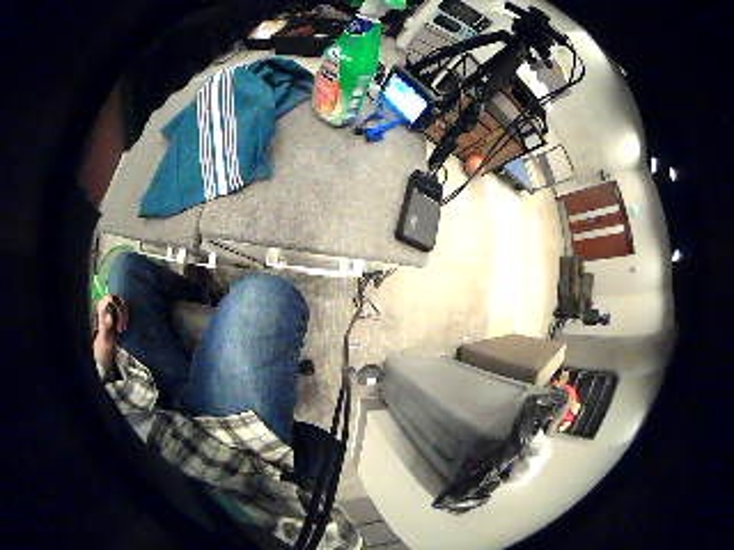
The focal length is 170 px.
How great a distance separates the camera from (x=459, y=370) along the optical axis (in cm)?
73.8

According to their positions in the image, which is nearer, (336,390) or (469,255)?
(336,390)

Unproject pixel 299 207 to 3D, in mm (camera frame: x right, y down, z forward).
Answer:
(-107, -84, 235)

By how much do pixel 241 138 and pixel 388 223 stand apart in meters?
0.258

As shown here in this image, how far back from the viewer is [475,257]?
1229mm

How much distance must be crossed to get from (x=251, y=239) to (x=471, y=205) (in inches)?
61.29

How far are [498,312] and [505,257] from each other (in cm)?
51.5

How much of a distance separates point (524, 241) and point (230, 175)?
7.597 feet

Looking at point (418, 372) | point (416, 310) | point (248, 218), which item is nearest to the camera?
point (248, 218)

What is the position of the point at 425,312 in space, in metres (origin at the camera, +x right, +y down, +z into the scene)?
(0.333, 0.301, 1.037)

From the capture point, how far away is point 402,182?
306 millimetres

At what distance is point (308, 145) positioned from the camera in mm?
247

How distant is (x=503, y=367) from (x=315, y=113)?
49.77 inches

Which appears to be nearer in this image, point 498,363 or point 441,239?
point 498,363

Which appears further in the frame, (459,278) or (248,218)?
(459,278)

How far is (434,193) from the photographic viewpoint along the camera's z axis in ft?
0.967

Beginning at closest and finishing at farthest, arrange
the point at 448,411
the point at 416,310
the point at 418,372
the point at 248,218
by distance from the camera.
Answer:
the point at 248,218, the point at 448,411, the point at 418,372, the point at 416,310

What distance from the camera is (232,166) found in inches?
6.95

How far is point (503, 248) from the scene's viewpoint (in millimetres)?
1367

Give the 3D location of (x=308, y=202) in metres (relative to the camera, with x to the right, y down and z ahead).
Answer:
(-0.095, -0.093, 0.240)

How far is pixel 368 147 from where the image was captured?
0.289 metres

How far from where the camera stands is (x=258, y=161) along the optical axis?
18.8 cm

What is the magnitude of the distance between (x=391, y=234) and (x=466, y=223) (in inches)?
48.59
